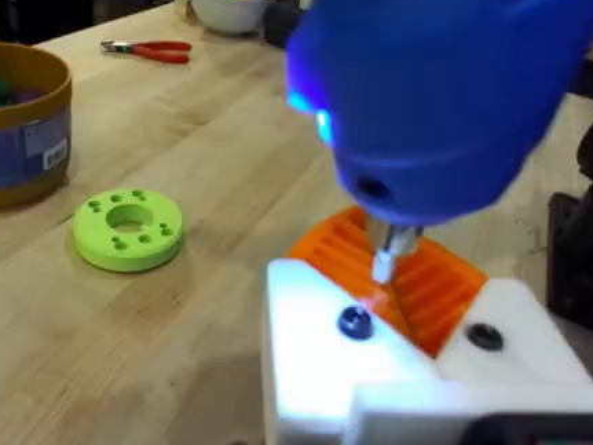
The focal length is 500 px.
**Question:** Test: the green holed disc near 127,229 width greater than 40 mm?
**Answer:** Yes

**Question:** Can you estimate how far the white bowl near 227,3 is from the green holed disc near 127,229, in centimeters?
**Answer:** 51.7 cm

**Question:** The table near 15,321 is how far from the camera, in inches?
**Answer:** 13.3 in

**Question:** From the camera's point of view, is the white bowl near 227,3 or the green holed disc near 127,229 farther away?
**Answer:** The white bowl

